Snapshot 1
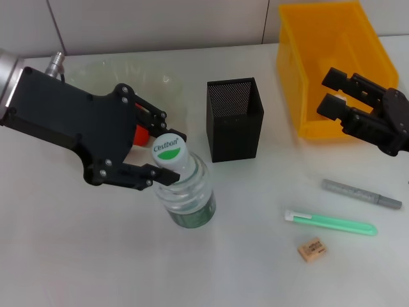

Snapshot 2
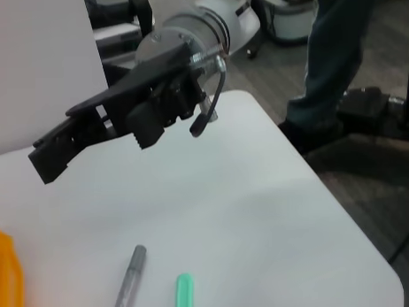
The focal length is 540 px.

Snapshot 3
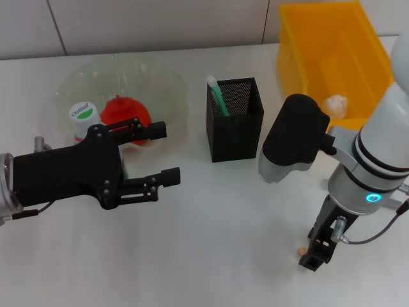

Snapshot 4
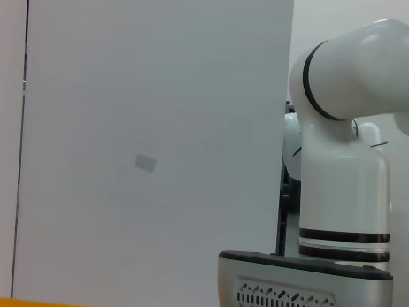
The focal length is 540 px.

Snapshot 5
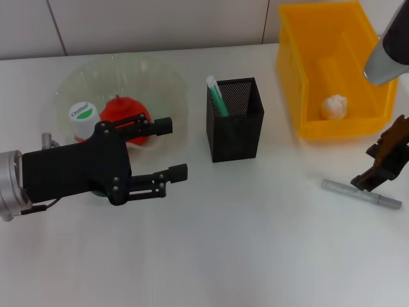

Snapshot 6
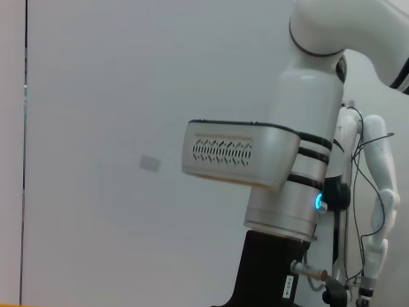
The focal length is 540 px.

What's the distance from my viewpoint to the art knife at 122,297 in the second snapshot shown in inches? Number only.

19.6

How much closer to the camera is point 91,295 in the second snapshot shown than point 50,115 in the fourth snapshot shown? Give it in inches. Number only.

12.2

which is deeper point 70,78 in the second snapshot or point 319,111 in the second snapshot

point 319,111 in the second snapshot

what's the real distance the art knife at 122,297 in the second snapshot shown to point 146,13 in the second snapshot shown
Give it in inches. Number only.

42.8

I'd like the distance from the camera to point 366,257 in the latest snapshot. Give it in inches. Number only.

95.3

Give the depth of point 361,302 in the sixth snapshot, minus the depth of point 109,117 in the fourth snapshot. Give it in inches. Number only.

63.4

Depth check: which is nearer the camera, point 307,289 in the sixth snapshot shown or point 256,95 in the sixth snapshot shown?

point 256,95 in the sixth snapshot shown

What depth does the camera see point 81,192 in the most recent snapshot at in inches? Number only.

32.5

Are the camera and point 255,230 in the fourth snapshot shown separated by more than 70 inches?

no

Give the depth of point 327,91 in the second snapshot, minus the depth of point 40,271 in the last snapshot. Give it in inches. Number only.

32.7

